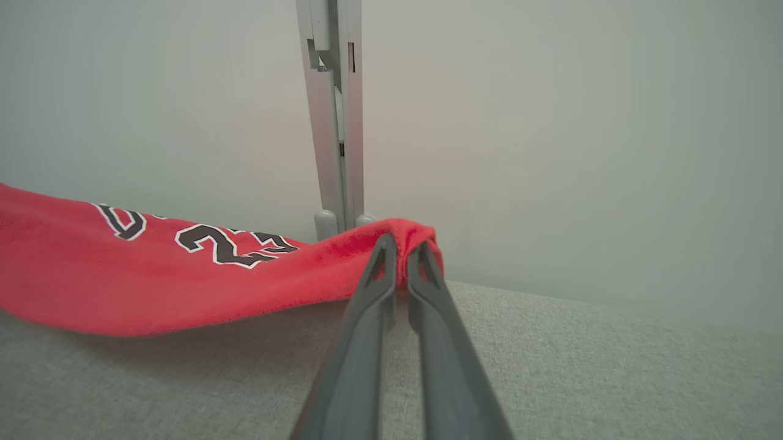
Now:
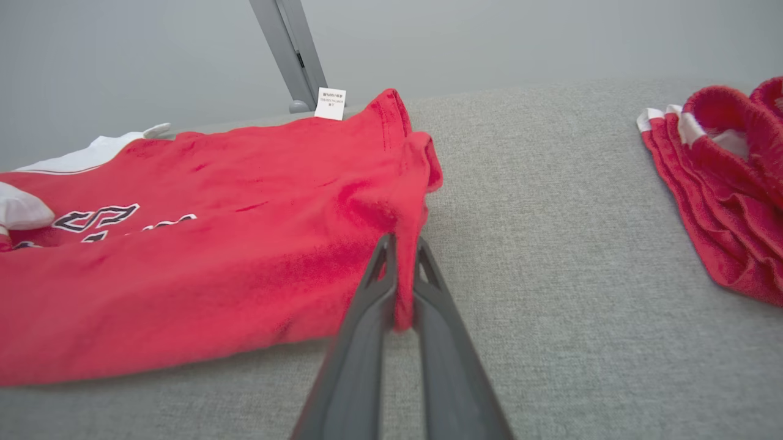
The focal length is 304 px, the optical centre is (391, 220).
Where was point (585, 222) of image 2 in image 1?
out of view
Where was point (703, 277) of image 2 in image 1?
out of view
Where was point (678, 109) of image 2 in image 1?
out of view
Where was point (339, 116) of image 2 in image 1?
hidden
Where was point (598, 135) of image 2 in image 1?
out of view
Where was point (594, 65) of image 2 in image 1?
[658, 268]
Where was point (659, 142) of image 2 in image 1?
out of view
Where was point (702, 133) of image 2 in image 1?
out of view
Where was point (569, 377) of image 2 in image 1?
out of view
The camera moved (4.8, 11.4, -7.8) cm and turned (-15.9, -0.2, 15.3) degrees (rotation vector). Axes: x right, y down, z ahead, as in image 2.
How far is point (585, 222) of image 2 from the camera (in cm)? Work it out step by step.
Match in image 1: out of view, so can't triangulate
Depth by eye ~ 17.2 cm
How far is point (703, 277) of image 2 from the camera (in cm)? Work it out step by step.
Match in image 1: out of view, so can't triangulate
Depth by eye ~ 14.4 cm
